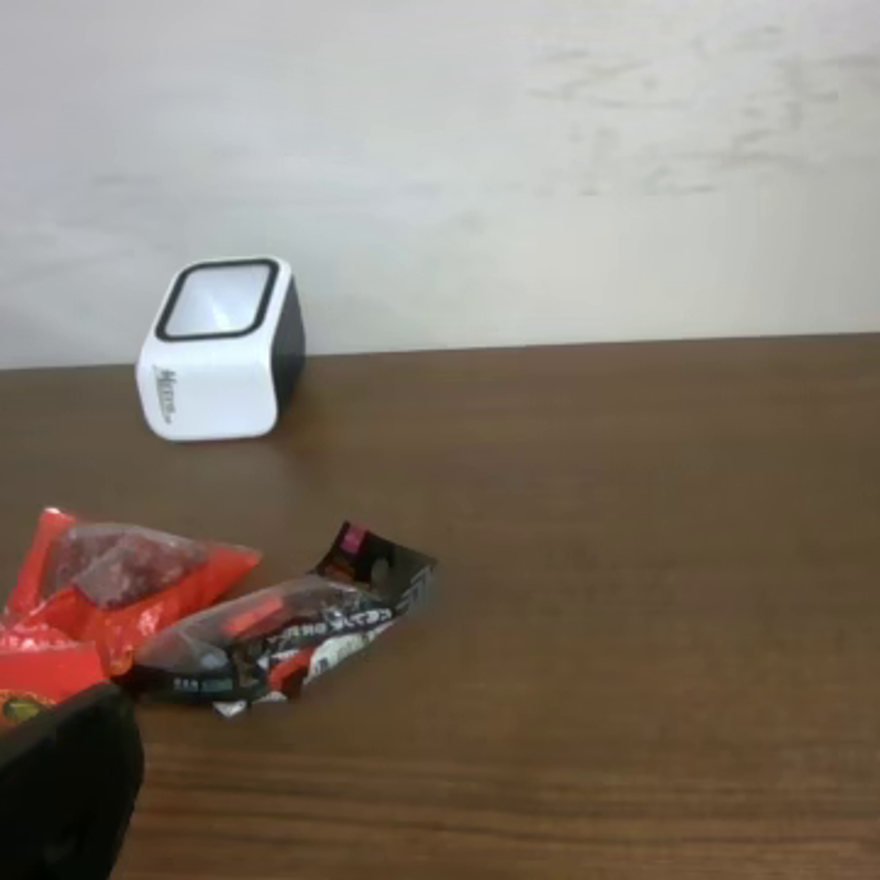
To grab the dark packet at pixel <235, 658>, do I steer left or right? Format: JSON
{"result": "left"}
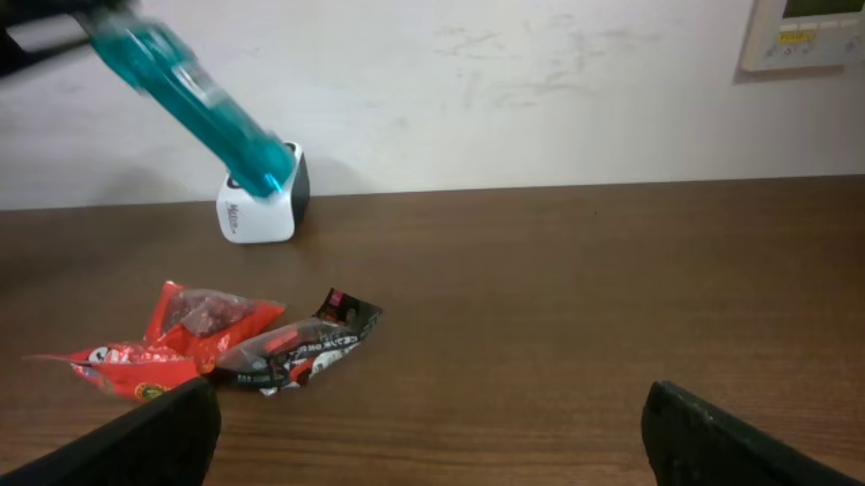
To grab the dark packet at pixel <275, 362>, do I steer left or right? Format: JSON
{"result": "left"}
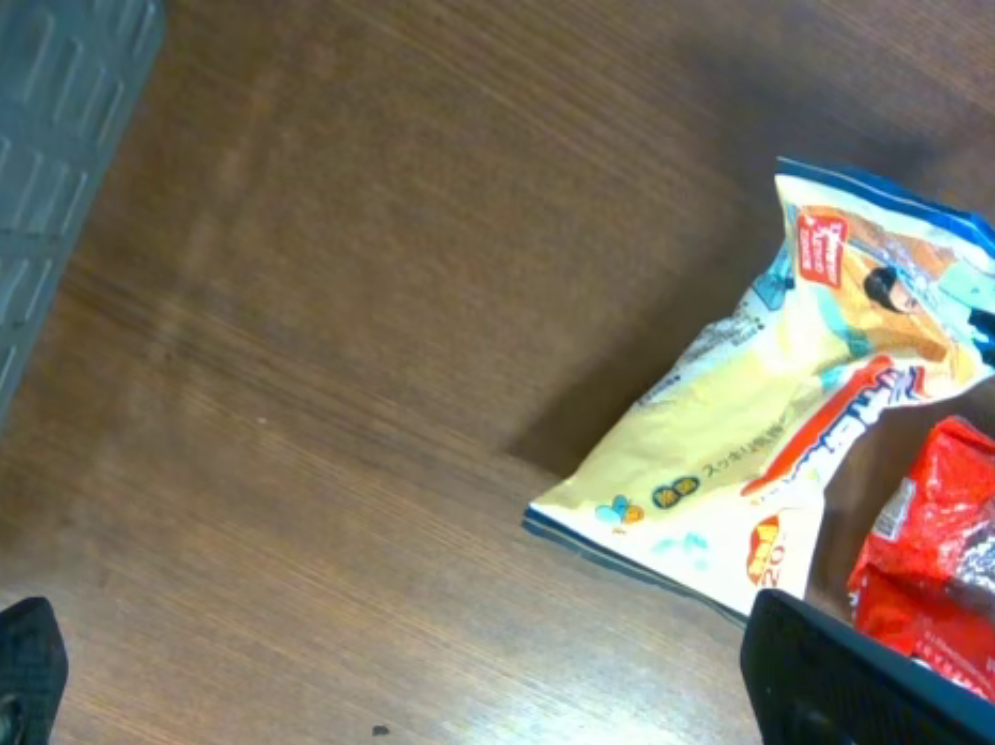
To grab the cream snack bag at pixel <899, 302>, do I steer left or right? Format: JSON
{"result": "right"}
